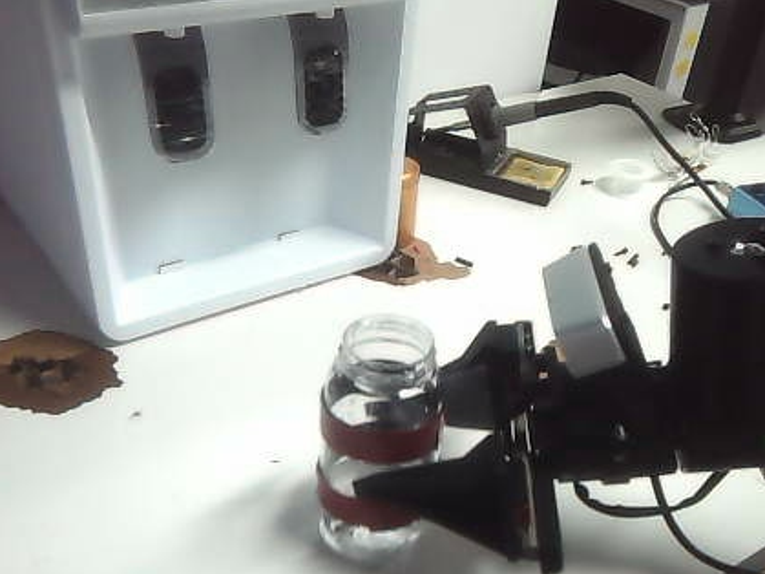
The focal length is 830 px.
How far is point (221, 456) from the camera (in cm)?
51.8
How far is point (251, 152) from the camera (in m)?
0.62
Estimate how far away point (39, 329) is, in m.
0.61
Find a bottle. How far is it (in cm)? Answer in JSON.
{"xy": [380, 395], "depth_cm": 38.9}
